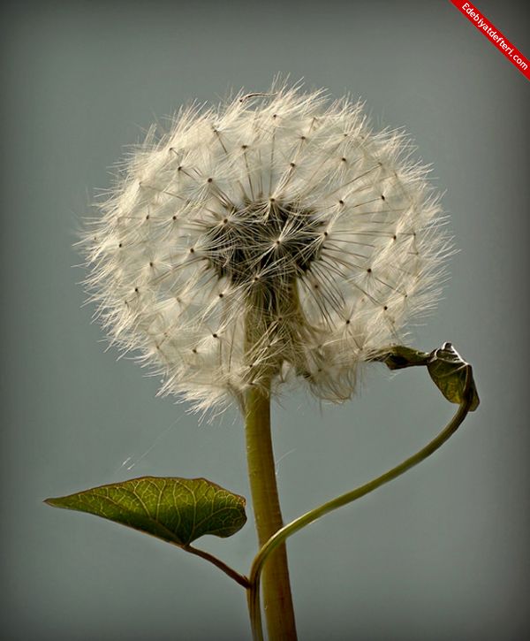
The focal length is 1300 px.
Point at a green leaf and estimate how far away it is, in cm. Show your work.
Position in the image: (164, 507)
Opposite edges: (46, 499), (246, 515)
Span in pixels = √((246 - 46)² + (515 - 499)²) = 201 px
Actual span ≈ 2.5 cm
Distance = focal length · actual span / span in pixels = 1300 · 2.5 / 201 = 16.2 cm
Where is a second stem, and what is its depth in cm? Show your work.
Position in the image: (268, 516)
Opposite edges: (253, 389), (283, 640)
Span in pixels = √((283 - 253)² + (640 - 389)²) = 253 px
Actual span ≈ 3.3 cm
Distance = focal length · actual span / span in pixels = 1300 · 3.3 / 253 = 17.0 cm
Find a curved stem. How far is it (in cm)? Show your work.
Position in the image: (348, 499)
Opposite edges: (247, 595), (473, 396)
Span in pixels = √((473 - 247)² + (595 - 396)²) = 301 px
Actual span ≈ 3.7 cm
Distance = focal length · actual span / span in pixels = 1300 · 3.7 / 301 = 16.0 cm
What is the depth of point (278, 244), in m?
0.17
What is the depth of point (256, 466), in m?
0.17
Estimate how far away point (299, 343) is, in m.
0.17
